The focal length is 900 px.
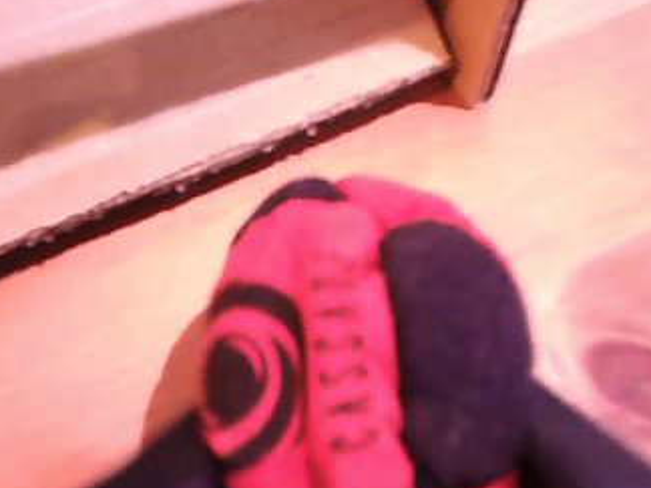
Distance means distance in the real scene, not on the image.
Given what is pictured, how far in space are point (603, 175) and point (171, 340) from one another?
0.278 feet

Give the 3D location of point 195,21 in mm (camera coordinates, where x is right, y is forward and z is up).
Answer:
(-23, 162, 40)

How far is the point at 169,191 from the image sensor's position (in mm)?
160

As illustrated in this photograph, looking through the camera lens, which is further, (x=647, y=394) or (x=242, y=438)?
(x=647, y=394)

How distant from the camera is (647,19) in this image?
0.629ft

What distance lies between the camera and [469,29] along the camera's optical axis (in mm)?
160

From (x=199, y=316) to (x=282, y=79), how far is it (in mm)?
47

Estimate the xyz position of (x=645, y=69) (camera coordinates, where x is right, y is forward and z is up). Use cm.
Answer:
(6.6, 18.4, 3.6)

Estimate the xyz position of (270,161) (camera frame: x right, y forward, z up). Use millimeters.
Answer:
(-10, 165, 15)

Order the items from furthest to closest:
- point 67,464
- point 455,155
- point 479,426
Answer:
point 455,155 → point 67,464 → point 479,426

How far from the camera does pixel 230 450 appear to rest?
96 millimetres

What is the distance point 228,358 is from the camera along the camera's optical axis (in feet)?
0.320

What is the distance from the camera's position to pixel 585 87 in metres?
0.180

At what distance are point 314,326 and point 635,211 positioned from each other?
0.091 meters

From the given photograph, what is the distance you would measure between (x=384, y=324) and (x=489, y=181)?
0.076 m

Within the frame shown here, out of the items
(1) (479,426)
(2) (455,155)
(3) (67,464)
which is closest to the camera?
(1) (479,426)

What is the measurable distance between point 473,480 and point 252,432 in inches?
0.91

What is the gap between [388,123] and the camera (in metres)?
0.172

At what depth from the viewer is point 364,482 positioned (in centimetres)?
9.1

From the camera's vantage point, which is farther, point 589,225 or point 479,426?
point 589,225

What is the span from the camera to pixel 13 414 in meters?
0.138

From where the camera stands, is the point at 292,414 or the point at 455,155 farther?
the point at 455,155
